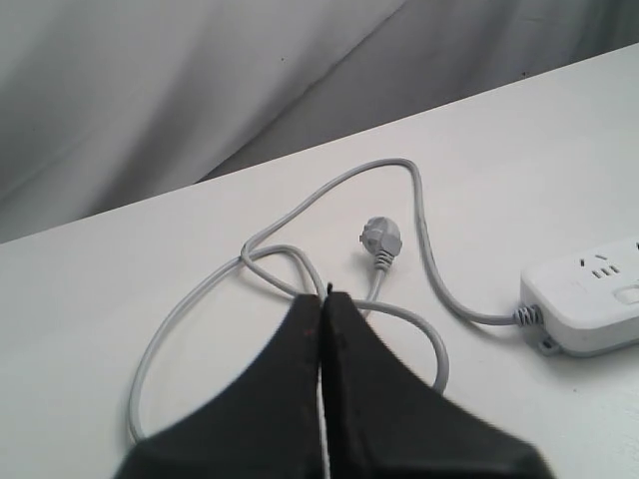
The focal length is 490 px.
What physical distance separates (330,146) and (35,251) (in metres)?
0.369

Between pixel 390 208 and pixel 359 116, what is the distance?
0.422 m

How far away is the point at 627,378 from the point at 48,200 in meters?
0.746

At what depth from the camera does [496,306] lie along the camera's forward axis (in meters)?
0.349

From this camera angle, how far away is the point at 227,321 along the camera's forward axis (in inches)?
15.69

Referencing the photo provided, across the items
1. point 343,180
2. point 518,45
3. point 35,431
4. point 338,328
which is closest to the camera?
point 338,328

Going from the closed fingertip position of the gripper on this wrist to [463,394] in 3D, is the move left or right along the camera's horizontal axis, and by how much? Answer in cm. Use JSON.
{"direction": "right", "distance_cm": 8.6}

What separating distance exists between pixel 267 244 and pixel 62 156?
16.43 inches

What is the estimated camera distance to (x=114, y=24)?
2.197ft

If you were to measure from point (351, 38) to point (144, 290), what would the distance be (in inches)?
21.34

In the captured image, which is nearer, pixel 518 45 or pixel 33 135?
pixel 33 135

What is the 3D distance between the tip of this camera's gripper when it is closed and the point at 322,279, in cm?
29.7

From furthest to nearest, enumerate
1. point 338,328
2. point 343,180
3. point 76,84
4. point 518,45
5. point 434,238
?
point 518,45, point 76,84, point 343,180, point 434,238, point 338,328

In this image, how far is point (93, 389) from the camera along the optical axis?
371mm

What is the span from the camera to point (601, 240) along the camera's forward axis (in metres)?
0.381

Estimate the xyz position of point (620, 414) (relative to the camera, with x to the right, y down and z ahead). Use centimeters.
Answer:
(16.4, 10.7, 26.9)

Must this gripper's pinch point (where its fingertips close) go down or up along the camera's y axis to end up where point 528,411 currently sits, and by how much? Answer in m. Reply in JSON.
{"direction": "down", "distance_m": 0.078}

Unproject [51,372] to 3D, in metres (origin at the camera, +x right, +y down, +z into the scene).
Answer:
(-0.213, 0.124, 0.397)

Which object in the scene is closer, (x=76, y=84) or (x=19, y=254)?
(x=19, y=254)

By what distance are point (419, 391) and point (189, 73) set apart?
0.728 m

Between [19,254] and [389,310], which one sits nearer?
[389,310]

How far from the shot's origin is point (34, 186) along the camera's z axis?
2.375 ft

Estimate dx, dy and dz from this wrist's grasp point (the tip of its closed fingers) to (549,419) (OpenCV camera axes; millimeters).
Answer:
(127, 80, 156)

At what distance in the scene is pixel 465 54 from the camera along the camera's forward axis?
88.5 cm

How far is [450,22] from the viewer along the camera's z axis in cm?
85.4

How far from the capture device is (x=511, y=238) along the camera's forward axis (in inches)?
15.99

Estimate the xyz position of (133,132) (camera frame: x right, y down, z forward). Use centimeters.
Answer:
(-27.5, -12.7, 73.8)
